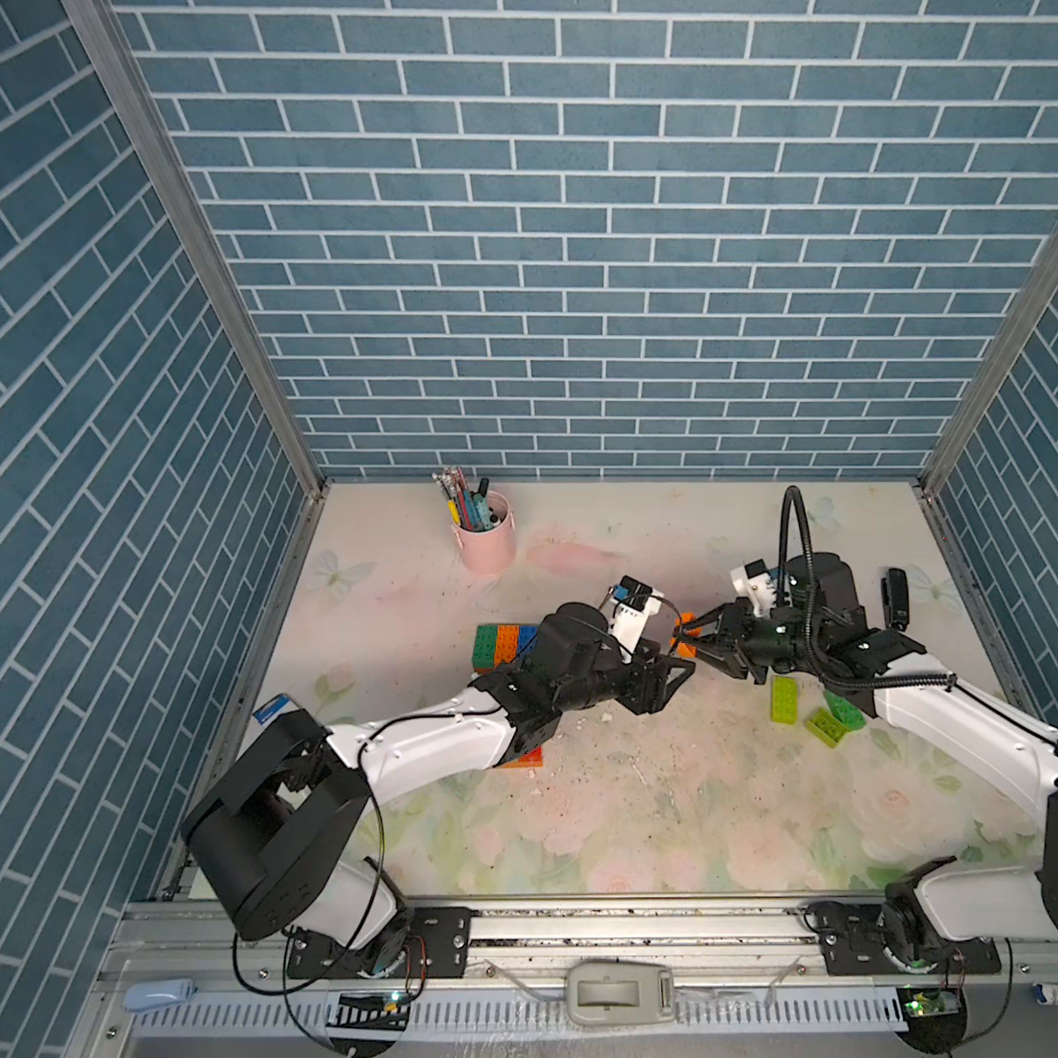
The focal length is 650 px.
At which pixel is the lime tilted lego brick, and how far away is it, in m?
(822, 723), 0.912 m
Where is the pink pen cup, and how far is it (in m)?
(484, 552), 1.055 m
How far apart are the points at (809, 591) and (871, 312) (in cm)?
56.6
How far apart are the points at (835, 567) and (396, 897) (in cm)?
55.9
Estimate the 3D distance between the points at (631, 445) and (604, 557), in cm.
23.0
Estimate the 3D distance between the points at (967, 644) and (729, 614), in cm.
50.9
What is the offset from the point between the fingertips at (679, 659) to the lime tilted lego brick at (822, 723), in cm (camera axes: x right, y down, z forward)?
21.2, 10.7, 9.5
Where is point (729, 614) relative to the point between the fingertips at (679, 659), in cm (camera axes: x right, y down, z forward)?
5.3, -6.2, -4.9
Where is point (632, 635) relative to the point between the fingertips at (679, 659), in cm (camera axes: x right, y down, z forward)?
-6.3, -4.2, -7.6
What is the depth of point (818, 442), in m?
1.206
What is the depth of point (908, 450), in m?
1.228
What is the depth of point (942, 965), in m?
0.735
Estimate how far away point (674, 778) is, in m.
0.881
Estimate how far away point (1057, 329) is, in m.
0.942
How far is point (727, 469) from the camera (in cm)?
126.5
